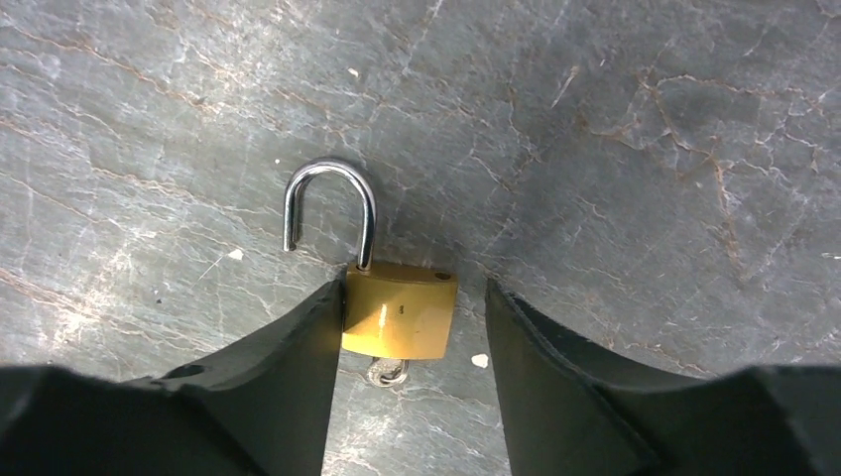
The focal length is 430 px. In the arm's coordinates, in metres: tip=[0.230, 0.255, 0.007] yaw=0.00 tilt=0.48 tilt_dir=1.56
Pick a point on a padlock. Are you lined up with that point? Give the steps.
Padlock: pixel (401, 297)
Spot straight below the gripper: (415, 288)
Error right in the picture ≈ -0.004 m
Error up in the picture ≈ 0.003 m
Picture right, in the arm's axes = (cos(yaw), sin(yaw)) = (cos(0.00), sin(0.00)) = (1.000, 0.000)
Picture up, in the arm's axes = (-sin(yaw), cos(yaw)) = (0.000, 1.000)
Move = error right * picture right + error up * picture up = -0.004 * (1.000, 0.000) + 0.003 * (0.000, 1.000) = (-0.004, 0.003) m
Goal = tip + move = (0.230, 0.255) + (-0.004, 0.003) = (0.226, 0.258) m
Length of the move = sqrt((-0.004)^2 + 0.003^2) = 0.005 m
Lined up (within 0.02 m)? 0.005 < 0.02, so yes
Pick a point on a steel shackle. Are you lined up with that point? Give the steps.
Steel shackle: pixel (325, 164)
Spot straight below the gripper: (415, 288)
Error right in the picture ≈ -0.027 m
Error up in the picture ≈ 0.044 m
Picture right, in the arm's axes = (cos(yaw), sin(yaw)) = (cos(0.00), sin(0.00)) = (1.000, 0.000)
Picture up, in the arm's axes = (-sin(yaw), cos(yaw)) = (0.000, 1.000)
Move = error right * picture right + error up * picture up = -0.027 * (1.000, 0.000) + 0.044 * (0.000, 1.000) = (-0.027, 0.044) m
Goal = tip + move = (0.230, 0.255) + (-0.027, 0.044) = (0.203, 0.299) m
Length of the move = sqrt((-0.027)^2 + 0.044^2) = 0.052 m
Lined up (within 0.02 m)? 0.052 >= 0.02, so no
